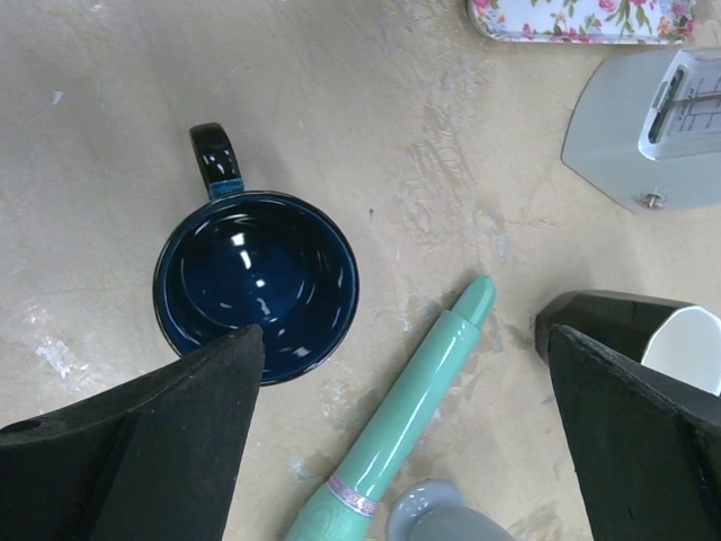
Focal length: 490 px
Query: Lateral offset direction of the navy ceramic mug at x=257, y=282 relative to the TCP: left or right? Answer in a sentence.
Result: To reach the navy ceramic mug at x=257, y=282, the hand has to go left.
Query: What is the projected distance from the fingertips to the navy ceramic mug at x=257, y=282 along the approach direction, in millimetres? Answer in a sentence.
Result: Along the tool axis, the navy ceramic mug at x=257, y=282 sits beyond the tool tip by 116 millimetres.
